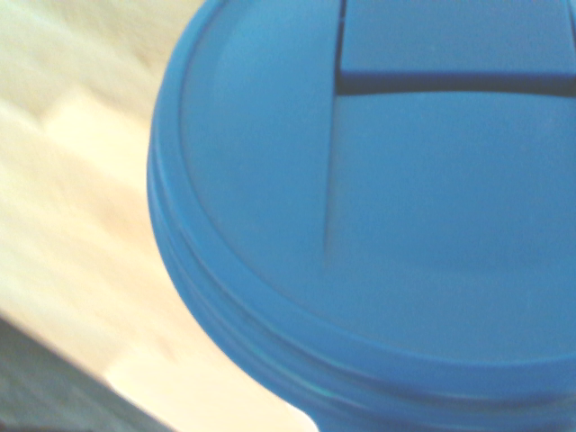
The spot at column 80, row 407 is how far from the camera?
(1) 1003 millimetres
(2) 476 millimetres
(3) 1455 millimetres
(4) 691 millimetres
(1) 1003 millimetres
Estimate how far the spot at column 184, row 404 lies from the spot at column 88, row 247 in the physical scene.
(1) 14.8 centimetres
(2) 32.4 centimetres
(1) 14.8 centimetres
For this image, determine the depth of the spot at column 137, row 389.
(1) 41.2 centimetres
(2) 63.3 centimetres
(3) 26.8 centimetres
(1) 41.2 centimetres
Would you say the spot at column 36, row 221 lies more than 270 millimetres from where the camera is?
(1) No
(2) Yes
(2) Yes
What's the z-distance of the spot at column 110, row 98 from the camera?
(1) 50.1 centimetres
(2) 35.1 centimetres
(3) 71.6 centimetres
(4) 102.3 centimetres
(1) 50.1 centimetres
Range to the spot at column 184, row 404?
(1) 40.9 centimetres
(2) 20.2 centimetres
(1) 40.9 centimetres
